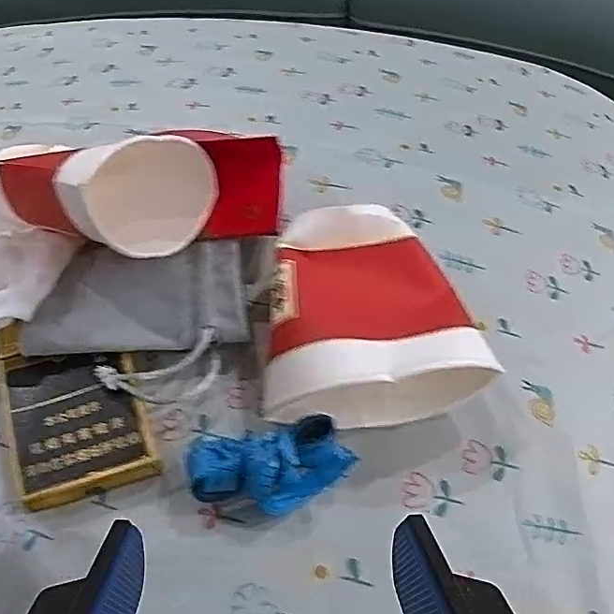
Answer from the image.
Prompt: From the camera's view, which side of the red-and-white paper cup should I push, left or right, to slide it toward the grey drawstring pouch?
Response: right

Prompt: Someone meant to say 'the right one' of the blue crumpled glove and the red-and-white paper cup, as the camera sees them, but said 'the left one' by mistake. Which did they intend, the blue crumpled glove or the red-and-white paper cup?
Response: the red-and-white paper cup

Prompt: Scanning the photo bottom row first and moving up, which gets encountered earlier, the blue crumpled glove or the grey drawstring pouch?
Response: the blue crumpled glove

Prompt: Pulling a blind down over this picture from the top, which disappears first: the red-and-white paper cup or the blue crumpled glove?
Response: the red-and-white paper cup

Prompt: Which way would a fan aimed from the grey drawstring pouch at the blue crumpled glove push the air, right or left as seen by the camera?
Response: right

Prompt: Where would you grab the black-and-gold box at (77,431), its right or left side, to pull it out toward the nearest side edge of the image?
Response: left

